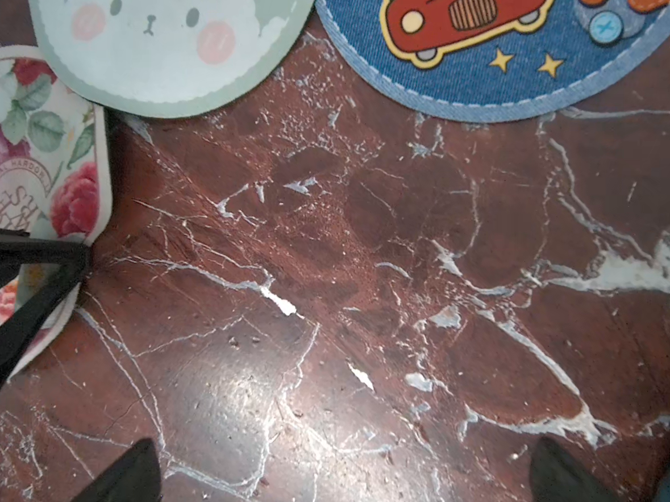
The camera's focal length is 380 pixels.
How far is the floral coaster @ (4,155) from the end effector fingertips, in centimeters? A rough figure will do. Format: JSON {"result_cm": 26}
